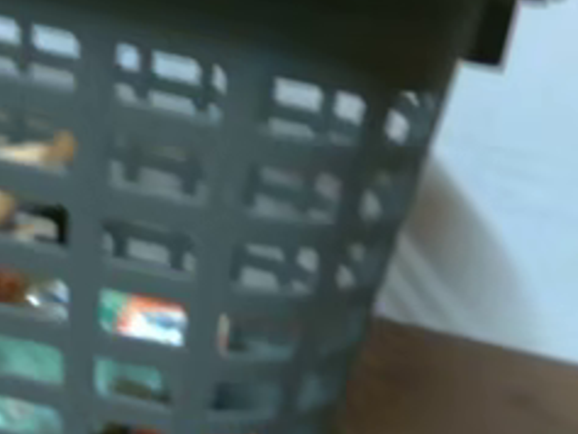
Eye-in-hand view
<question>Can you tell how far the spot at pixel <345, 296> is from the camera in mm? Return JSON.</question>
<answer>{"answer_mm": 235}</answer>
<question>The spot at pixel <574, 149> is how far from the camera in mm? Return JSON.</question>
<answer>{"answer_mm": 580}</answer>
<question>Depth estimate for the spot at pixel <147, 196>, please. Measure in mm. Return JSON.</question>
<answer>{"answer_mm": 210}</answer>
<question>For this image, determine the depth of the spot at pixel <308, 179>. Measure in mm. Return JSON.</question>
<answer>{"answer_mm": 207}</answer>
